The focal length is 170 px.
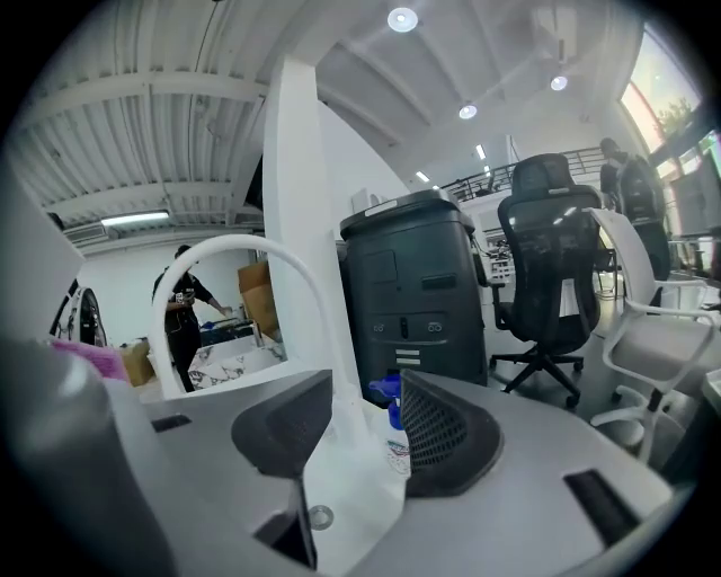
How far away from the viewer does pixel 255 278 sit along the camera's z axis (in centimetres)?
145.9

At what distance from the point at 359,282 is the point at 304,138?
73.4cm

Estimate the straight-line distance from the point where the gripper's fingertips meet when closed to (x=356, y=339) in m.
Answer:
0.71

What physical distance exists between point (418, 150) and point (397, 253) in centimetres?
617.3

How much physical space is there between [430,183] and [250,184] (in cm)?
548.9

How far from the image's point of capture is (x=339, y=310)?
0.72 meters

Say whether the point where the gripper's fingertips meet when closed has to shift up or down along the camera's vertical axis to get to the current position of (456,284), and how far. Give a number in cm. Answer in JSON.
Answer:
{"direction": "up", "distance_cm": 6.2}

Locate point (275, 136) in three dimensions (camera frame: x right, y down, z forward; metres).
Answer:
(-0.370, -0.651, 0.547)

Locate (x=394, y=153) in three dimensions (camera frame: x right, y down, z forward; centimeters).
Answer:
(118.1, -465.8, 499.8)

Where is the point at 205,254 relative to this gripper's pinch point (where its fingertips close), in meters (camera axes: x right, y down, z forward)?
(-0.152, -0.087, 0.030)

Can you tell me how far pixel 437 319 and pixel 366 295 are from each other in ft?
0.99

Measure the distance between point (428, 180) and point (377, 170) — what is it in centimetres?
377.6

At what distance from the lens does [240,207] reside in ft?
7.93

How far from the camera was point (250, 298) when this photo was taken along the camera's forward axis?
4.836ft

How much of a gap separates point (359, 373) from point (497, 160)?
21.238ft

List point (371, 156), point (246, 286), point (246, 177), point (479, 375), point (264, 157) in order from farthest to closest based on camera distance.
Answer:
point (371, 156) > point (246, 177) > point (246, 286) > point (264, 157) > point (479, 375)

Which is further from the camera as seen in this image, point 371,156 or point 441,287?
point 371,156

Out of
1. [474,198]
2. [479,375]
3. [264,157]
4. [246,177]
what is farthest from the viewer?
[474,198]

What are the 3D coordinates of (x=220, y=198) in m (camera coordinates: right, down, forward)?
(-2.463, -1.549, 2.280)

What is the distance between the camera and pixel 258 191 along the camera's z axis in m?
2.27

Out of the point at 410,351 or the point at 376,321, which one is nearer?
the point at 410,351

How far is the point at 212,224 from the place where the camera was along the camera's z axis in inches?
106.49

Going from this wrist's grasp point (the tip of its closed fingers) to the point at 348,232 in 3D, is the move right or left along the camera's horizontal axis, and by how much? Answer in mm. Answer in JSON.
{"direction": "left", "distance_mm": 46}

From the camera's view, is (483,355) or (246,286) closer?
(483,355)

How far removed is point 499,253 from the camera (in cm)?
398.4

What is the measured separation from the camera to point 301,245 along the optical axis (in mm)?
612

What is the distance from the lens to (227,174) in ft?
5.89
